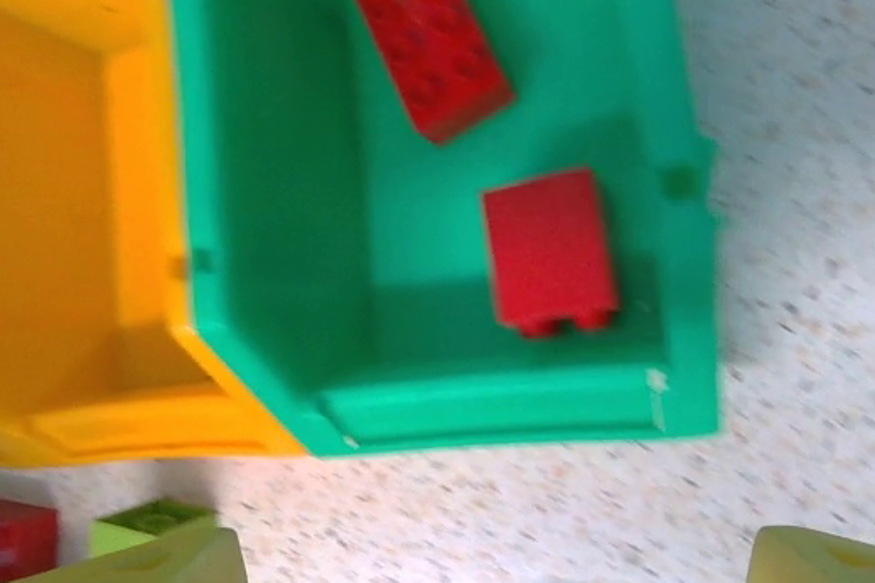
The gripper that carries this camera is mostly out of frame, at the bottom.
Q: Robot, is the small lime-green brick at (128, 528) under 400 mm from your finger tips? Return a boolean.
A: true
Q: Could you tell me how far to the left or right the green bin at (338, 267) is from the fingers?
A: Best guess: 4.8 cm left.
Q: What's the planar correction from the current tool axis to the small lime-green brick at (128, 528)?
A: You'd move 13.1 cm left and 10.3 cm down.
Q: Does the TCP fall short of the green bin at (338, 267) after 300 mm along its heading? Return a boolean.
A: false
